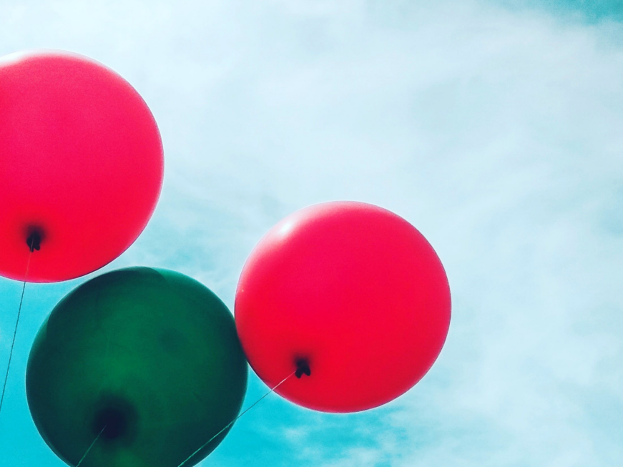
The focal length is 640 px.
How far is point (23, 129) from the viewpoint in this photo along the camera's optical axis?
114 inches

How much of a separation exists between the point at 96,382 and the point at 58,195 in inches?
35.3

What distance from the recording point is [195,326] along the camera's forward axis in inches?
127

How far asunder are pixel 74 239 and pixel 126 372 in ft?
2.28

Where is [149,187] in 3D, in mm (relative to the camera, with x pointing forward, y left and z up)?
(3325, 843, 239)

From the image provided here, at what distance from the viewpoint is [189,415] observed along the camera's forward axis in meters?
3.08

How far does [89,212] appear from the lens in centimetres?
302

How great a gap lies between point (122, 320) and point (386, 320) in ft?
4.20

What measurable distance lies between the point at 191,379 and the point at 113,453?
53cm

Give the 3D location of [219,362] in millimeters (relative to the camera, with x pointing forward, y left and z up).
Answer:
(3248, 464, -657)

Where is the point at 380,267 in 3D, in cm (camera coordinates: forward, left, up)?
(313, -33, -16)

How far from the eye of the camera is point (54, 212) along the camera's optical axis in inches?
115

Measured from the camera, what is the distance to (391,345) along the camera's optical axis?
314cm

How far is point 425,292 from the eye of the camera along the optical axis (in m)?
3.25

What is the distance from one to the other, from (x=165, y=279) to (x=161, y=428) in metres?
0.79

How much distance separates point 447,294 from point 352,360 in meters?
0.70

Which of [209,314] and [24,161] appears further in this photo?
[209,314]

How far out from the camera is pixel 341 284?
3060 millimetres

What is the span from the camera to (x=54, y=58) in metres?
3.17
